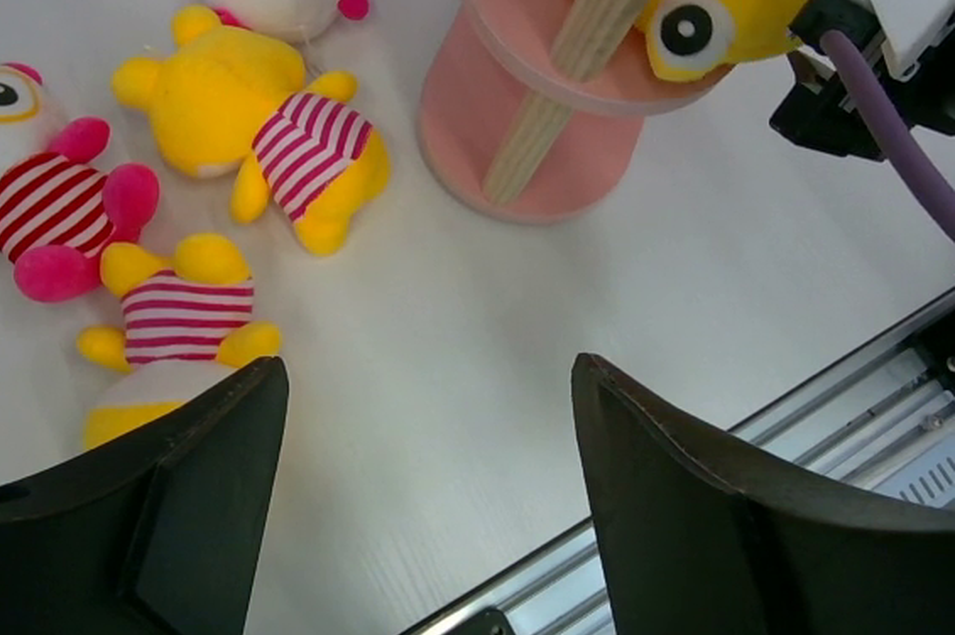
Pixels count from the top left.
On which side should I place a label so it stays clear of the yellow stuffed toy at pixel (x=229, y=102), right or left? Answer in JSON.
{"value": "right"}
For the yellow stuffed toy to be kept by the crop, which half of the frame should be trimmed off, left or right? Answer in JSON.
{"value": "right"}
